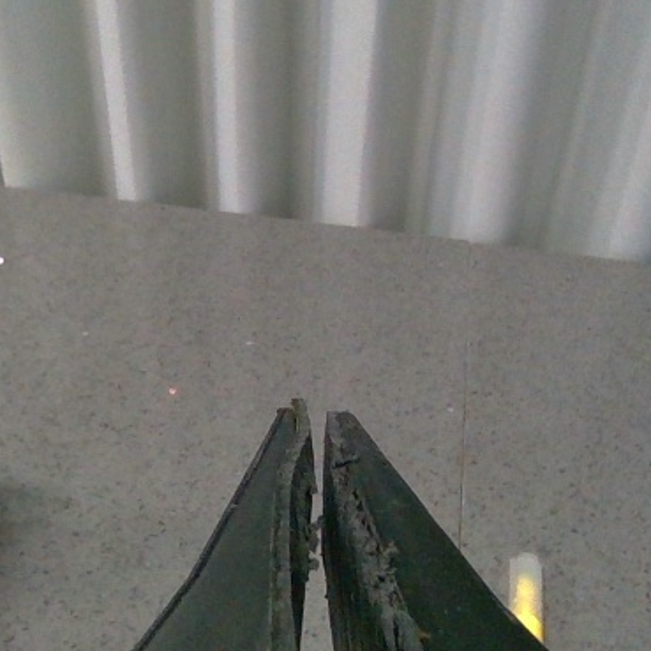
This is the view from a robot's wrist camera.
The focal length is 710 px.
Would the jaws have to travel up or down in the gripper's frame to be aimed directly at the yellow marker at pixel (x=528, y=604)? down
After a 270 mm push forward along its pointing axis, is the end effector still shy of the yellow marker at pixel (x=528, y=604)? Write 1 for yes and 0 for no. 0
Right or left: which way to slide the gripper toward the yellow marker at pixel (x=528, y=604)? right
